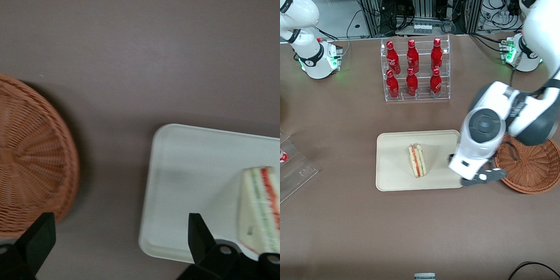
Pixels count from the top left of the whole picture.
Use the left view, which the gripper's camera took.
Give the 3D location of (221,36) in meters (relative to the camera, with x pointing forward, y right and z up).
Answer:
(0.350, 0.126, 0.160)

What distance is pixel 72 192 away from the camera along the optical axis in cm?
37.7

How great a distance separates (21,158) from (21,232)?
0.442 feet

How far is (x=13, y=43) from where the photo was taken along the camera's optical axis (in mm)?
382

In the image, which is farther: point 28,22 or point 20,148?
point 20,148

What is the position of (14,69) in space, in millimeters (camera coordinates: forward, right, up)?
(391, -217, 123)

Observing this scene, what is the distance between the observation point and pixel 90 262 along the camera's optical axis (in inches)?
18.42

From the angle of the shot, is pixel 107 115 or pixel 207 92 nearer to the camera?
pixel 207 92

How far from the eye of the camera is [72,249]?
46.5cm

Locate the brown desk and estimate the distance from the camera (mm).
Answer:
(145, 65), 370 mm

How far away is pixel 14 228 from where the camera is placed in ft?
1.38

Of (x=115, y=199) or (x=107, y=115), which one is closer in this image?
(x=107, y=115)

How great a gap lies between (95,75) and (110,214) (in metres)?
0.26

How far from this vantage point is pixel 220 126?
381 mm

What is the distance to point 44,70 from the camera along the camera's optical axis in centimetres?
38.7

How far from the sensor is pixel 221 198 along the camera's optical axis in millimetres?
408

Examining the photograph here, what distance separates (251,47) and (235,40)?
2.8 cm

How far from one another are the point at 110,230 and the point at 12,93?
0.31 metres
